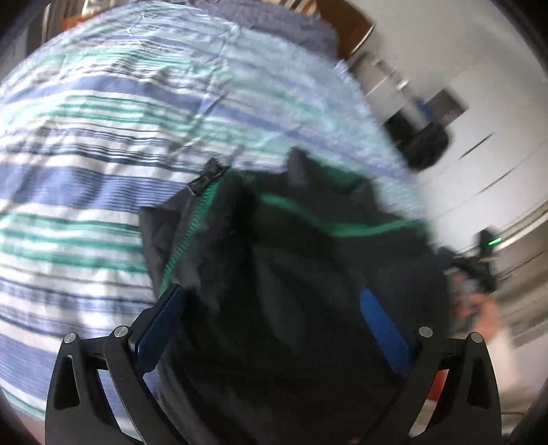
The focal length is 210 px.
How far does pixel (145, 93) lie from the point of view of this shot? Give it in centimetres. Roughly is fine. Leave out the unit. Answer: 25
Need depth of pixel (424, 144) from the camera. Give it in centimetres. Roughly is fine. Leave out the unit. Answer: 158
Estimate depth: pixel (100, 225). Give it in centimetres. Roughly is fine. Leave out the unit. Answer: 16
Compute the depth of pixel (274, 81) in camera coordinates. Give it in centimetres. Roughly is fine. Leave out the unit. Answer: 52
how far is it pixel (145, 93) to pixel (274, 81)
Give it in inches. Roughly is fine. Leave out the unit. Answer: 16
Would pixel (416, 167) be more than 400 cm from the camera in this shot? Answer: no
